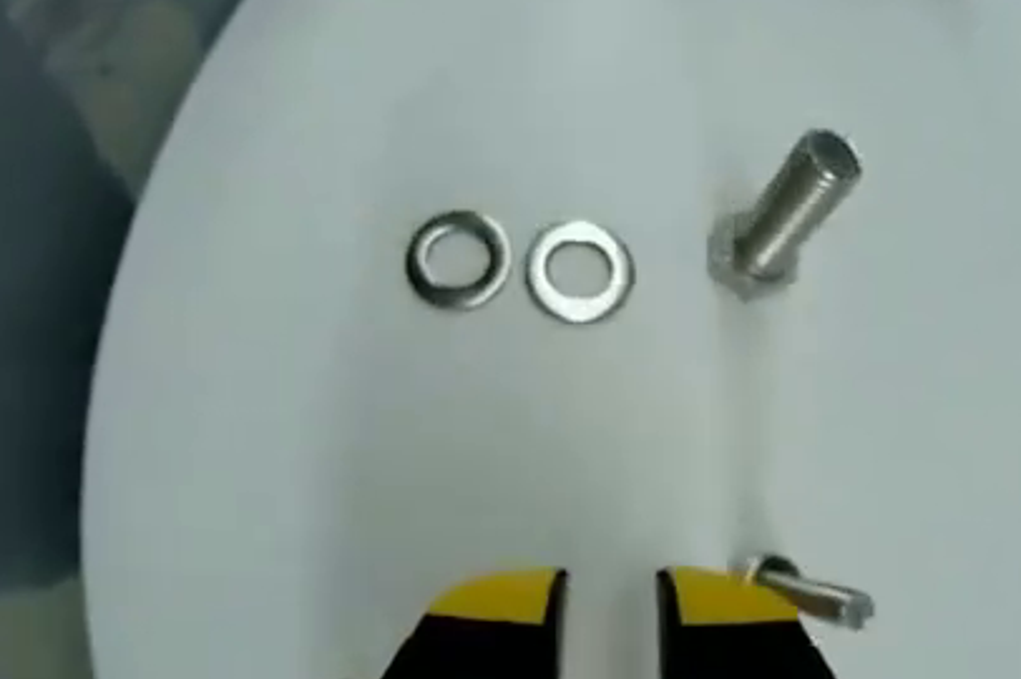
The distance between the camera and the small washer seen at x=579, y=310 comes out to 17.0 centimeters.
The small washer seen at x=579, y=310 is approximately 3.5 centimeters in width.
